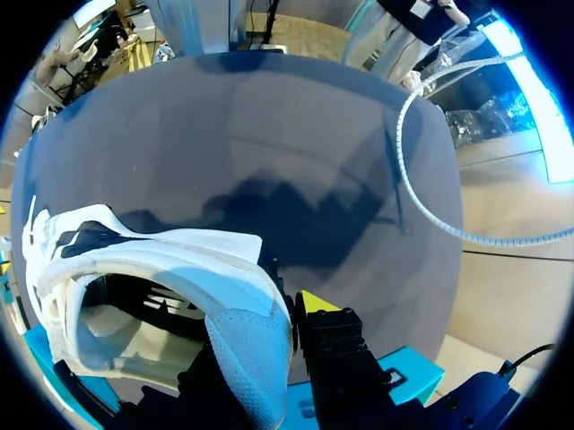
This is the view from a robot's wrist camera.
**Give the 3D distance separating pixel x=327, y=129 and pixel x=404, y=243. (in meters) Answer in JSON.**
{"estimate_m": 0.249}

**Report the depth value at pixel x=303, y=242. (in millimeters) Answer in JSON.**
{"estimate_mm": 267}

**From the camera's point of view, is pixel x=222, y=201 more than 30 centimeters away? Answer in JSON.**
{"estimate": false}

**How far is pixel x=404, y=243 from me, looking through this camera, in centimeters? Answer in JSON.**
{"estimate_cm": 30.6}

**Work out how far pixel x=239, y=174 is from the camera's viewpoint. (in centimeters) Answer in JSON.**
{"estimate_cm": 25.2}

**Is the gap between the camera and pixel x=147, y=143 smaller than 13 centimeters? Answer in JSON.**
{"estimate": false}

